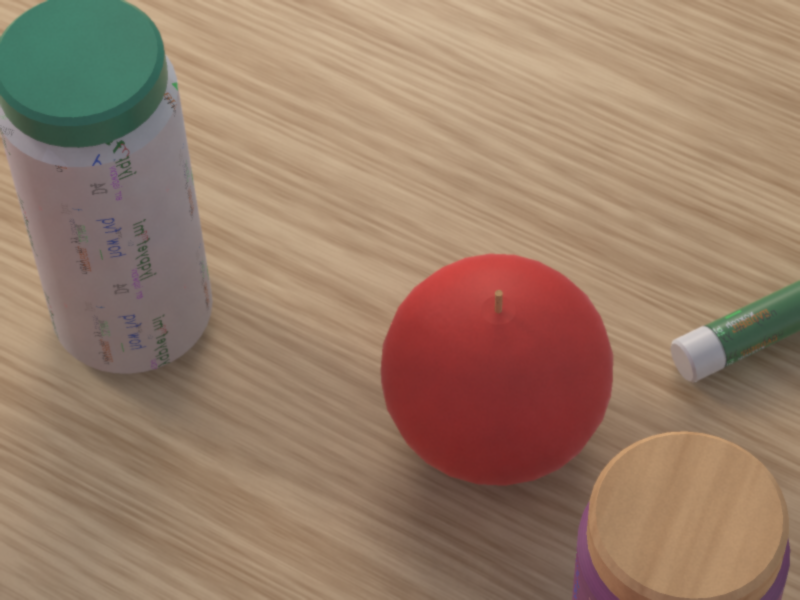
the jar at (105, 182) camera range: 730 mm
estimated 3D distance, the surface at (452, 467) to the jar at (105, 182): 153 mm
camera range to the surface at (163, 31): 924 mm
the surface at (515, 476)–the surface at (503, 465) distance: 10 mm
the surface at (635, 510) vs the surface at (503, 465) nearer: the surface at (635, 510)
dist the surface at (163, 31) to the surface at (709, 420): 281 mm
